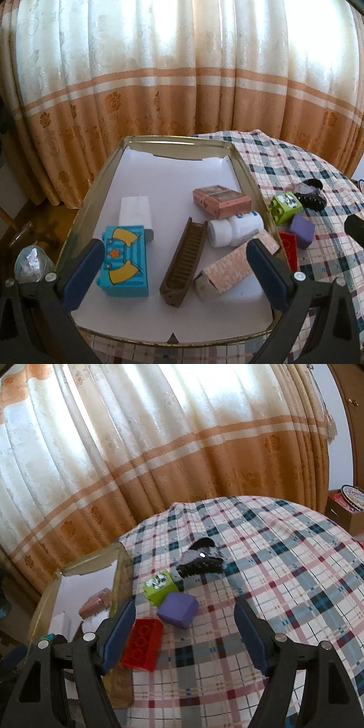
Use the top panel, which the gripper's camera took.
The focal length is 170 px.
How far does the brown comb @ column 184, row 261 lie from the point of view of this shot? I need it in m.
About 0.149 meters.
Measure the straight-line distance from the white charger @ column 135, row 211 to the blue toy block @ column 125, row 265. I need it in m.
0.071 meters
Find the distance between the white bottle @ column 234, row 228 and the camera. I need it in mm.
That's 162 millimeters.
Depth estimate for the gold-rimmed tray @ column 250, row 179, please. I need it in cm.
Its depth is about 21.8 centimeters.
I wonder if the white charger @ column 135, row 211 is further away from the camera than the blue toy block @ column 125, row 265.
Yep.
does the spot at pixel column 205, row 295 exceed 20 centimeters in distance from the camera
Nope.
